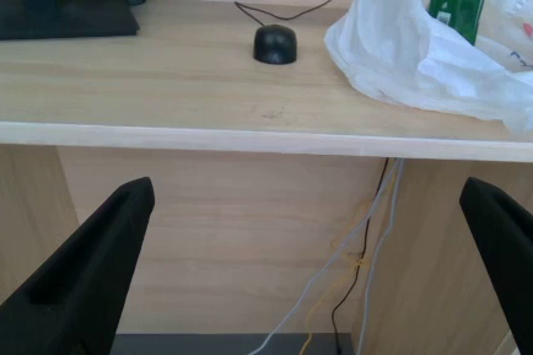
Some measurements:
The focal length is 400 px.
Planning a pinch grasp on the black mouse: how wide is it? Use a full sentence. Answer: For the black mouse, the width is 0.048 m.
Let me know the depth of the black mouse. Use a full sentence. Answer: The black mouse is at a depth of 0.450 m.
